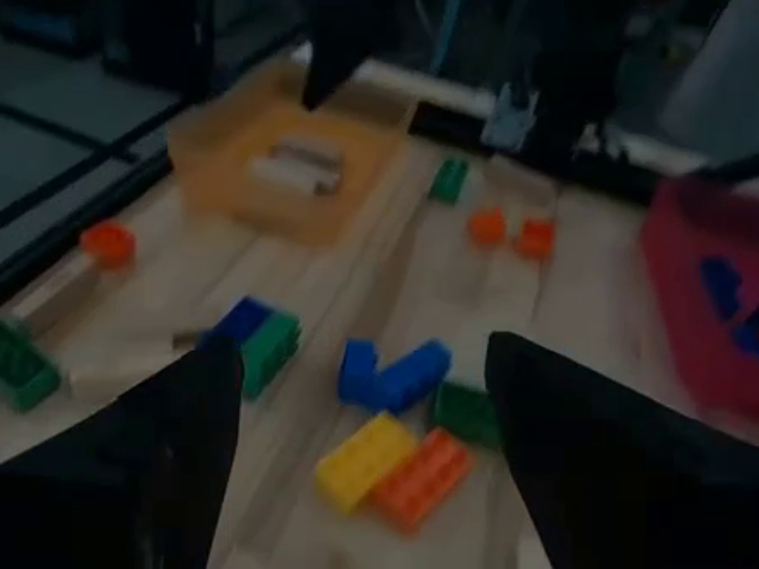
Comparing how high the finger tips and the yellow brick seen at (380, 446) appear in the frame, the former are higher.
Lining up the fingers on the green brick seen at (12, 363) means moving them 21.7 cm to the left and 13.0 cm down.
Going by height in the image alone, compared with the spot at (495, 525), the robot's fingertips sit higher.
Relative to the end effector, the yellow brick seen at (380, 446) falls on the right.
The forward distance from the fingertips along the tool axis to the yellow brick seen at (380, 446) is 19.8 cm.
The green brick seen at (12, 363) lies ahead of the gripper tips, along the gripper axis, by 22.4 cm.
